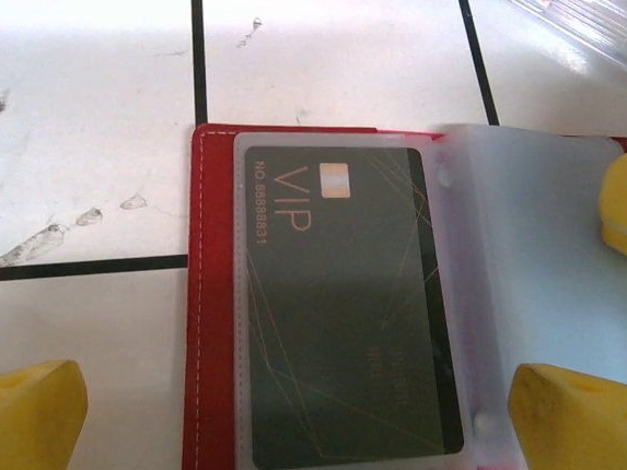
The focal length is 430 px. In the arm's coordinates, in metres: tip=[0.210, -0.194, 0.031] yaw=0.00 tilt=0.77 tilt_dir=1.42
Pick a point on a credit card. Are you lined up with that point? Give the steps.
Credit card: pixel (348, 312)
Going straight down, the gripper lands at: (287, 380)
Gap right in the image ≈ 0.017 m
Gap up in the image ≈ 0.017 m
Image right, in the arm's axes = (cos(yaw), sin(yaw)) = (cos(0.00), sin(0.00)) = (1.000, 0.000)
Image up, in the arm's axes = (-sin(yaw), cos(yaw)) = (0.000, 1.000)
Move = gap right × image right + gap up × image up = 0.017 × (1.000, 0.000) + 0.017 × (0.000, 1.000) = (0.017, 0.017) m
Target = tip + move = (0.210, -0.194) + (0.017, 0.017) = (0.227, -0.177) m
Length of the move = √(0.017² + 0.017²) = 0.024 m
Lined up (within 0.02 m)? 0.024 ≥ 0.02, so no
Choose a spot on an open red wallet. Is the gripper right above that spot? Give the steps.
Open red wallet: pixel (211, 291)
Going straight down, the gripper lands at: (287, 380)
Gap right in the image ≈ -0.020 m
Gap up in the image ≈ 0.023 m
Image right, in the arm's axes = (cos(yaw), sin(yaw)) = (cos(0.00), sin(0.00)) = (1.000, 0.000)
Image up, in the arm's axes = (-sin(yaw), cos(yaw)) = (0.000, 1.000)
Move = gap right × image right + gap up × image up = -0.020 × (1.000, 0.000) + 0.023 × (0.000, 1.000) = (-0.020, 0.023) m
Target = tip + move = (0.210, -0.194) + (-0.020, 0.023) = (0.190, -0.171) m
Length of the move = √((-0.020)² + 0.023²) = 0.030 m
Lined up (within 0.02 m)? 0.030 ≥ 0.02, so no
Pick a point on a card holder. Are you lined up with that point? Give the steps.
Card holder: pixel (211, 324)
Going straight down, the gripper lands at: (287, 380)
Gap right in the image ≈ -0.019 m
Gap up in the image ≈ 0.014 m
Image right, in the arm's axes = (cos(yaw), sin(yaw)) = (cos(0.00), sin(0.00)) = (1.000, 0.000)
Image up, in the arm's axes = (-sin(yaw), cos(yaw)) = (0.000, 1.000)
Move = gap right × image right + gap up × image up = -0.019 × (1.000, 0.000) + 0.014 × (0.000, 1.000) = (-0.019, 0.014) m
Target = tip + move = (0.210, -0.194) + (-0.019, 0.014) = (0.191, -0.180) m
Length of the move = √((-0.019)² + 0.014²) = 0.024 m
Lined up (within 0.02 m)? 0.024 ≥ 0.02, so no
